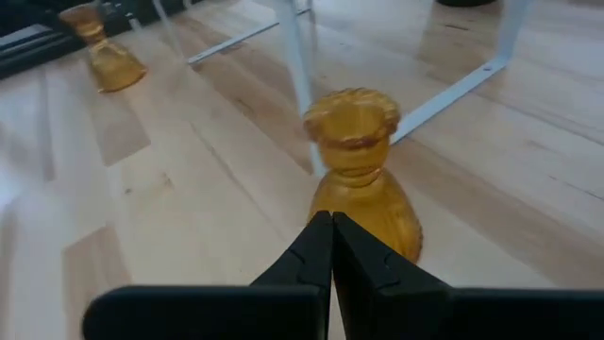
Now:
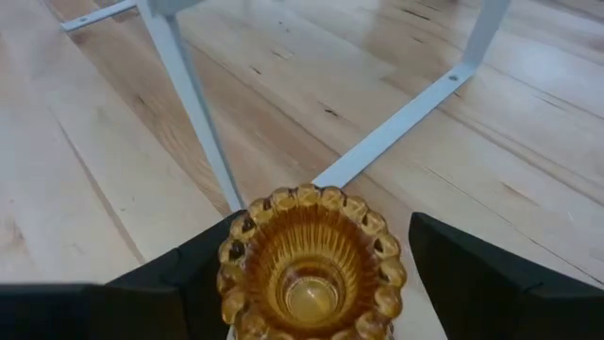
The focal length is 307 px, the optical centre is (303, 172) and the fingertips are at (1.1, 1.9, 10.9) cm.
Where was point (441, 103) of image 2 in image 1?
[475, 87]
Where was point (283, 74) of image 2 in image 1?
[344, 77]
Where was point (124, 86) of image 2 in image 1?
[230, 94]
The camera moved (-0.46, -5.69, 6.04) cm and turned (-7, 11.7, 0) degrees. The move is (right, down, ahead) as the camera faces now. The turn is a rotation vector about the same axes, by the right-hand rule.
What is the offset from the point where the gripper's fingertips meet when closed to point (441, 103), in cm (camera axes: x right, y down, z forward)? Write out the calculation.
In image 1: (475, 87)
Lens distortion: small
Corrected for the turn = (475, 87) rotated by (7, -11.7, 0) degrees = (405, 54)
Parallax in y = 54 - 103 = -49 px
Pixels from centre = 54 - 172 = -118 px
Depth = (focal length × move down - pixels from centre × move ahead) / parallax = (307 × (-5.69) - (-118) × 6.04) / (-49) = (-1746.83 - (-712.72)) / (-49) = -1034.11 / (-49) = 21.1 cm
Right of the camera = (x - centre x) × depth / focal length = (441 - 303) × 21.1 / 307 = 9.5 cm
Down from the camera = (y - centre y) × depth / focal length = (103 - 172) × 21.1 / 307 = -4.7 cm
Offset = (right, down, depth) - fingertips = (9.5, -4.7, 21.1) - (1.1, 1.9, 10.9) = (8.4, -6.6, 10.2) cm
Between the fingers? no
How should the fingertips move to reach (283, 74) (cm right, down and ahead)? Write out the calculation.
In image 1: (344, 77)
Lens distortion: small
Corrected for the turn = (344, 77) rotated by (7, -11.7, 0) degrees = (281, 35)
Parallax in y = 35 - 74 = -39 px
Pixels from centre = 35 - 172 = -137 px
Depth = (focal length × move down - pixels from centre × move ahead) / parallax = (307 × (-5.69) - (-137) × 6.04) / (-39) = (-1746.83 - (-827.48)) / (-39) = -919.35 / (-39) = 23.6 cm
Right of the camera = (x - centre x) × depth / focal length = (283 - 303) × 23.6 / 307 = -1.5 cm
Down from the camera = (y - centre y) × depth / focal length = (74 - 172) × 23.6 / 307 = -7.5 cm
Offset = (right, down, depth) - fingertips = (-1.5, -7.5, 23.6) - (1.1, 1.9, 10.9) = (-2.6, -9.4, 12.7) cm
Between the fingers? no
